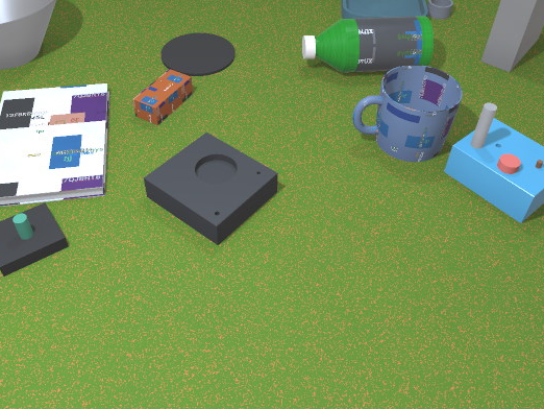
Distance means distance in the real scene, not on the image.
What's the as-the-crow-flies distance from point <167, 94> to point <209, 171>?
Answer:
5 in
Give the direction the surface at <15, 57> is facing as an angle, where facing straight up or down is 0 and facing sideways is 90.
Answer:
61°
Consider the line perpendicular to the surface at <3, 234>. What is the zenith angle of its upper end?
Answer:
0°
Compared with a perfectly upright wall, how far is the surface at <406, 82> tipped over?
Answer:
2°
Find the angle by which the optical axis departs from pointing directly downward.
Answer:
42°
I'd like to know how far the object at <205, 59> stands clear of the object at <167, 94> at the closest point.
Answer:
1 in
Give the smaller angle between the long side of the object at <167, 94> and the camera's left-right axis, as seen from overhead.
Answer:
61°
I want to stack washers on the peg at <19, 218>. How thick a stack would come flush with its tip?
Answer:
1 in
